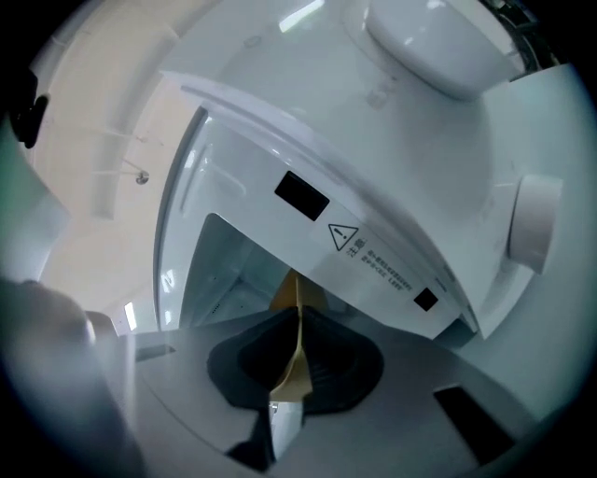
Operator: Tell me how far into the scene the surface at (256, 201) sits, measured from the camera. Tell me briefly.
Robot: It's 2.4 inches away.
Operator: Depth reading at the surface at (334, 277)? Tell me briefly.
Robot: Its depth is about 2.8 inches.
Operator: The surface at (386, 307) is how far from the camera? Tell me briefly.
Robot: It's roughly 2.9 inches from the lens.
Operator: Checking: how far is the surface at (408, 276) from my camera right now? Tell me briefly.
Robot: Around 2.6 inches.
